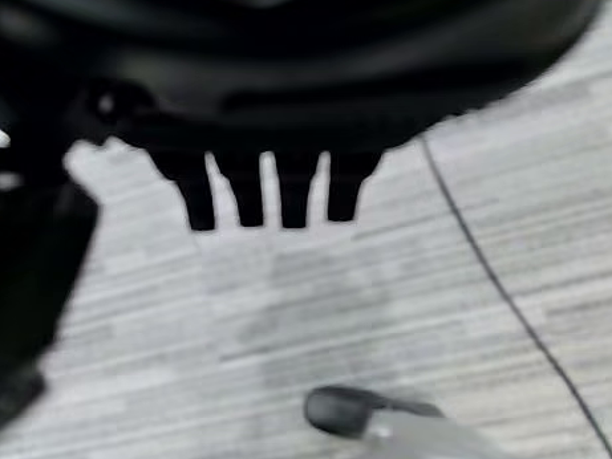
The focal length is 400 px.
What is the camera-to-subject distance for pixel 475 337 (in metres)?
0.606

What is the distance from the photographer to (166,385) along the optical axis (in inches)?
25.88

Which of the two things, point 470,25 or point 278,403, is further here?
point 278,403

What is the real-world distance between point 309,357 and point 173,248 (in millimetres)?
303

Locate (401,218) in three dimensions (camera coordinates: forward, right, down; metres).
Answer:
(0.654, 0.152, -0.018)

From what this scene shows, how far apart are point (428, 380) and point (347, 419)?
145 mm

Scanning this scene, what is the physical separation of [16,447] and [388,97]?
91.3cm

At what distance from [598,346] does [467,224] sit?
9.61 inches

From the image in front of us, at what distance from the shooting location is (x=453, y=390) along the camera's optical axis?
23.50 inches

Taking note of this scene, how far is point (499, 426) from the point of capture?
0.580 meters

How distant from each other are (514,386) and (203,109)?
66.0 centimetres

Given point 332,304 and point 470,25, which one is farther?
point 332,304

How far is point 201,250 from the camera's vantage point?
69.0cm

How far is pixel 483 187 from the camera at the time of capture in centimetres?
64.9

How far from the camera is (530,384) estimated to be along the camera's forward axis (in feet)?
1.930

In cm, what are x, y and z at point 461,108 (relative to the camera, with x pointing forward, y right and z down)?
(7.2, 2.7, -2.1)

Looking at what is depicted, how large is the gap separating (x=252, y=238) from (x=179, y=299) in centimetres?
16.6

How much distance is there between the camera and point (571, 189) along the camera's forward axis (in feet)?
2.072

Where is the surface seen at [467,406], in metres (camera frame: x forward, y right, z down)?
(0.590, 0.234, 0.259)

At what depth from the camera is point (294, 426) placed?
615mm
